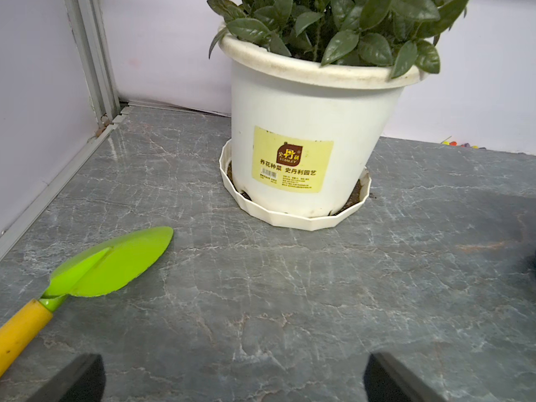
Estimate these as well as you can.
Operator: Should a rope on the green trowel at 109,266 be pulled leftwards to centre it in the frame?
Robot: no
Operator: For someone facing the camera, would it be right to tell them the potted plant at 300,136 is on their right compared to the green trowel at 109,266?
Robot: no
Operator: Turn the image upside down: which of the green trowel at 109,266 or the potted plant at 300,136 would now appear lower?
Robot: the potted plant
